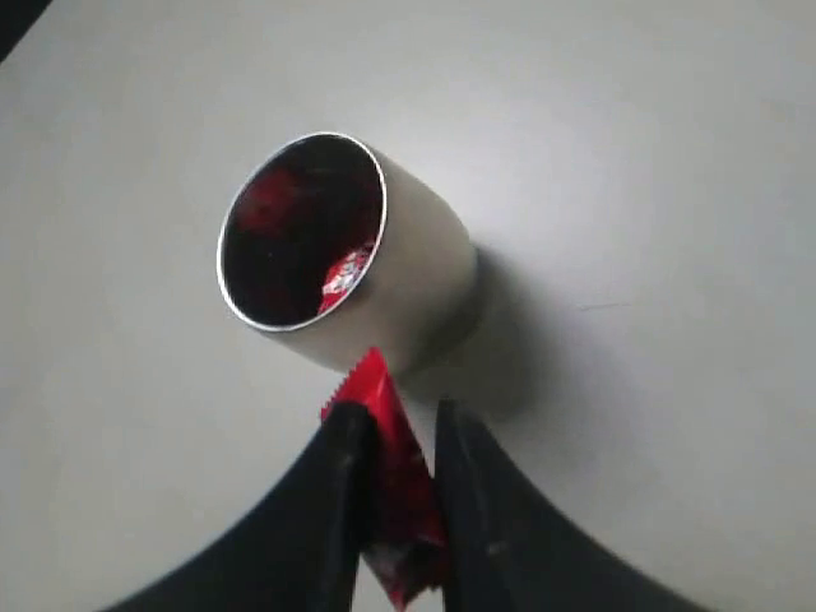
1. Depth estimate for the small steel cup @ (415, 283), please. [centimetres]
19.2cm
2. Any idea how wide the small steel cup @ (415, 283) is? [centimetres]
8.4cm
